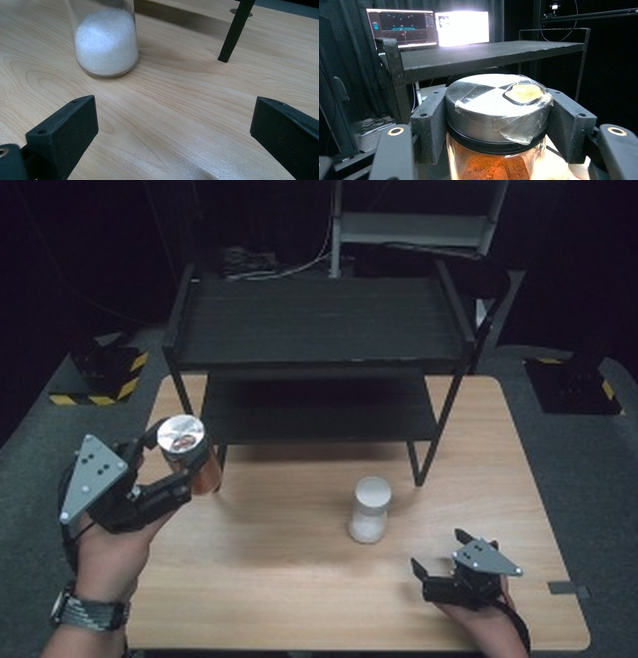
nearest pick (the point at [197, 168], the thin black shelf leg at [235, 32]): point at [197, 168]
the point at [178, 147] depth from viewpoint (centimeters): 10.6
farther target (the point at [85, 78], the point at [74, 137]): point at [85, 78]
